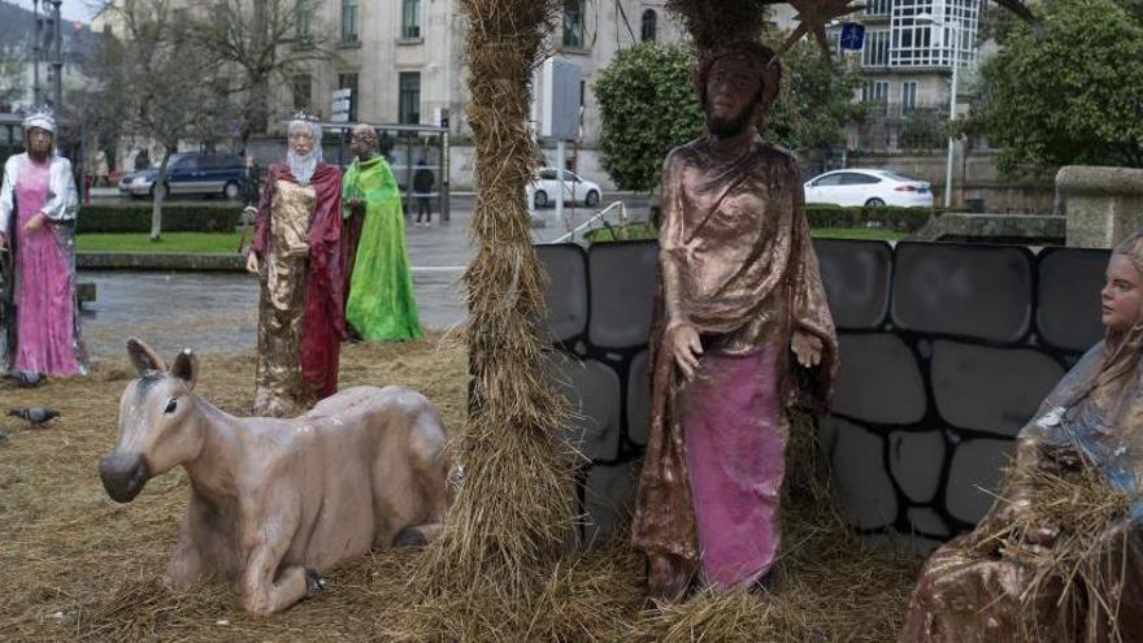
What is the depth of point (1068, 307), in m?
4.91
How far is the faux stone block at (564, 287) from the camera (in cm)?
517.6
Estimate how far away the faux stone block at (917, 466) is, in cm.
539.1
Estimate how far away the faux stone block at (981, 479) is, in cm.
523.0
